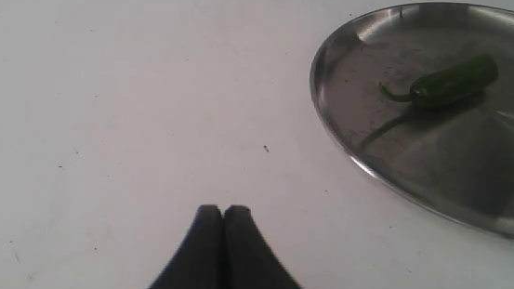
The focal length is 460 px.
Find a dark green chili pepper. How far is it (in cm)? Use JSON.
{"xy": [453, 81], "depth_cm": 32.8}
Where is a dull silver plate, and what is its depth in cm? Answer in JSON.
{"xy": [339, 106], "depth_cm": 34.0}
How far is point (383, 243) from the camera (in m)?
0.254
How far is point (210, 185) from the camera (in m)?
0.288
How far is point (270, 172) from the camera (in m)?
0.296
